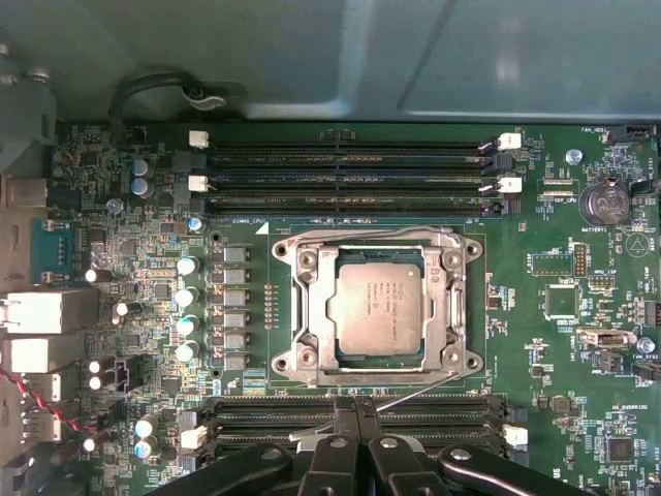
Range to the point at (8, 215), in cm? 17.3 centimeters
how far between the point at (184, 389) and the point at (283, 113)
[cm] 14.3 centimeters
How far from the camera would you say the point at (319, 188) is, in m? 0.197 meters
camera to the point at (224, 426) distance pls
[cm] 19.3 centimeters
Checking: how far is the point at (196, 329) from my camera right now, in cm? 19.6 centimeters
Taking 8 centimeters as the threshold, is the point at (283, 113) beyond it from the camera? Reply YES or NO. YES
